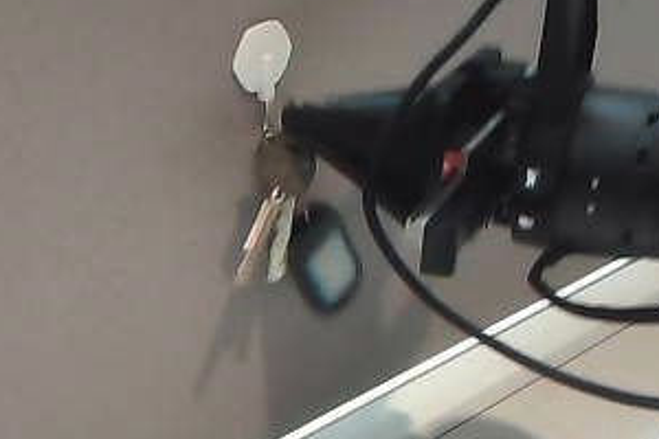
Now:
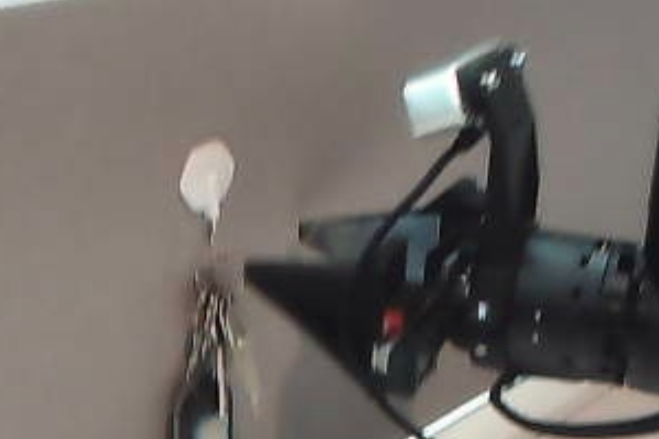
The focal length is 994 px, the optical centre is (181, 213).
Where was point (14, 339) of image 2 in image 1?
[57, 218]
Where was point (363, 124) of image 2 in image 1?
[430, 5]
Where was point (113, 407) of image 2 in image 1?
[158, 295]
